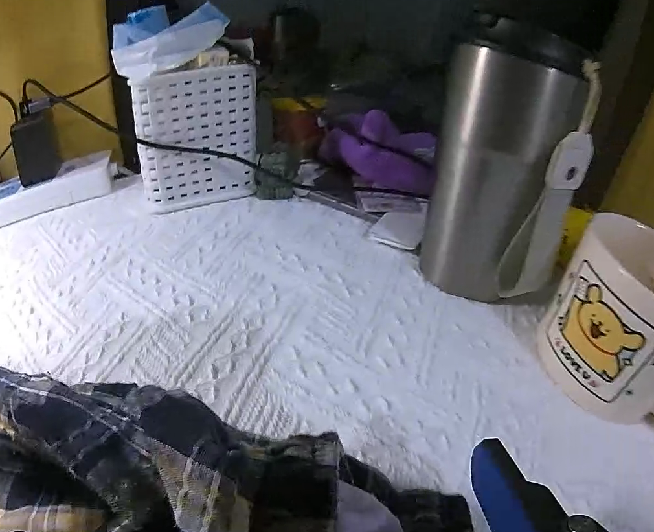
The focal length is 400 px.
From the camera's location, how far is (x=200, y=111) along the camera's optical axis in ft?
0.897

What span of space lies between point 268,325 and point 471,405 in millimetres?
113

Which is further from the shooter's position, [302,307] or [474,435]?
[302,307]

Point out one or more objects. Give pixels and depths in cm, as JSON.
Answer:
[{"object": "yellow bear", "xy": [600, 332], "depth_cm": 15.7}, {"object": "steel travel tumbler", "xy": [491, 156], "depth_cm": 18.7}]

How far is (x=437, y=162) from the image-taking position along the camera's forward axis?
0.730 ft

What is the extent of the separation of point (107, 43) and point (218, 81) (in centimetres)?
14.7

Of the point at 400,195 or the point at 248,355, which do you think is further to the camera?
the point at 400,195

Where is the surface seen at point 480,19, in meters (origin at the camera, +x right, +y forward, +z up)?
(0.069, 0.157, 0.124)

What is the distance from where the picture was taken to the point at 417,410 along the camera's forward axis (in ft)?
0.565

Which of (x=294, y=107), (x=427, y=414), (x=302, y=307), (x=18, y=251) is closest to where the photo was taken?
(x=427, y=414)

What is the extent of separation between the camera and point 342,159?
345mm

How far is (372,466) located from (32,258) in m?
0.293

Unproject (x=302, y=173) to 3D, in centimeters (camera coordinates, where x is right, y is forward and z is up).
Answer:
(-2.1, 34.2, 8.0)

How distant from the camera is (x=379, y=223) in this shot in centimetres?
29.0

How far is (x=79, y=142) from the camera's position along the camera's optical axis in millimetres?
345

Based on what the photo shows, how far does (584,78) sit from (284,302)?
0.652 feet

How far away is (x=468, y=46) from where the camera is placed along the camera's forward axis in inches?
6.64

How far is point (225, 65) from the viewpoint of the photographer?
260 mm
